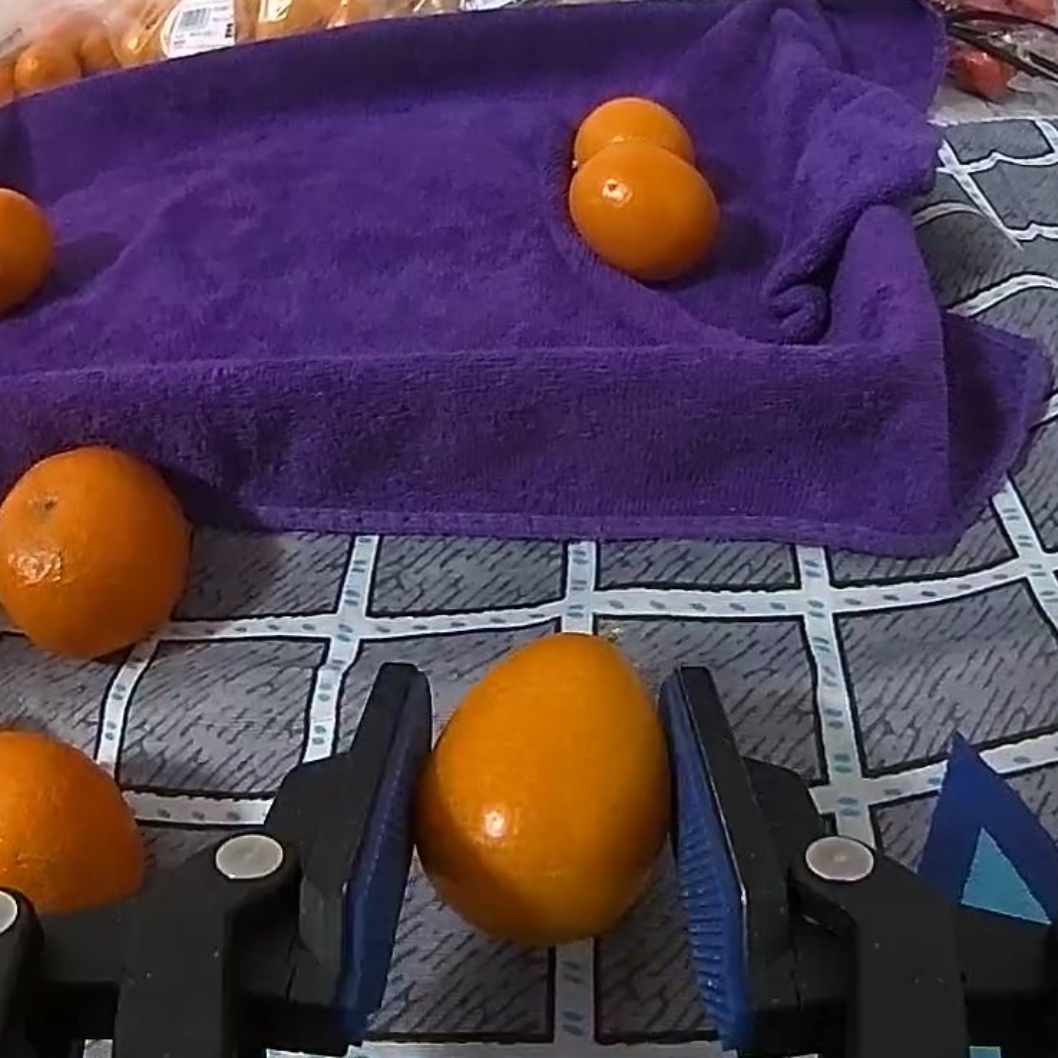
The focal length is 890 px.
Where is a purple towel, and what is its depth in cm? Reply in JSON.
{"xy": [324, 290], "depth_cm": 22.6}
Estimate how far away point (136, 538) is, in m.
0.15
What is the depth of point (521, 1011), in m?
0.10
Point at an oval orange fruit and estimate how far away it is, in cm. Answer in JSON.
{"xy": [546, 776], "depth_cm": 9.4}
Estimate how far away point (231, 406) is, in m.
0.16
